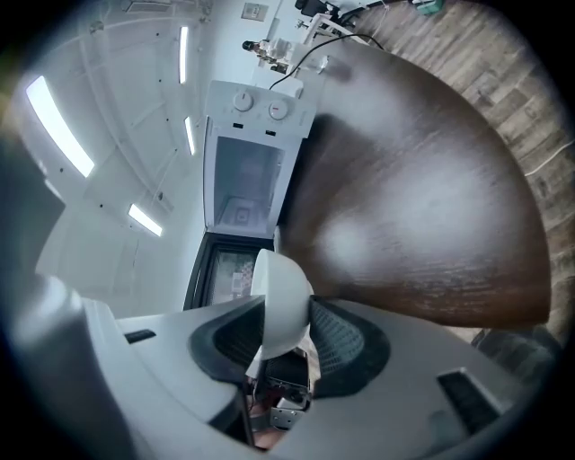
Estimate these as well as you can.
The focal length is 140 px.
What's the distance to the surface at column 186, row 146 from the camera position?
roughly 3.233 m
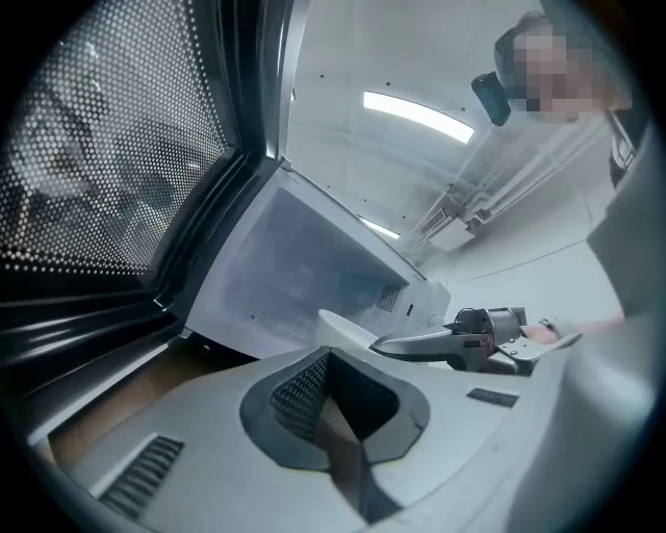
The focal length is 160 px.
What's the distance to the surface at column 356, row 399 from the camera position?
roughly 0.072 m
